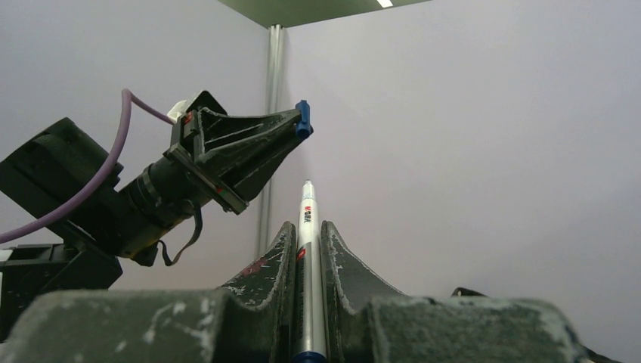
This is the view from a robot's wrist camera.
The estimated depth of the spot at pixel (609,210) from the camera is 56.6 centimetres.
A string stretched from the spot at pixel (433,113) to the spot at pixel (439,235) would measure 27.4 centimetres.
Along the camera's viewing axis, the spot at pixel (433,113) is 73.3 centimetres out.
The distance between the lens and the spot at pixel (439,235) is 72.3 centimetres.
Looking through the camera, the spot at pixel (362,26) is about 83.0 centimetres away.
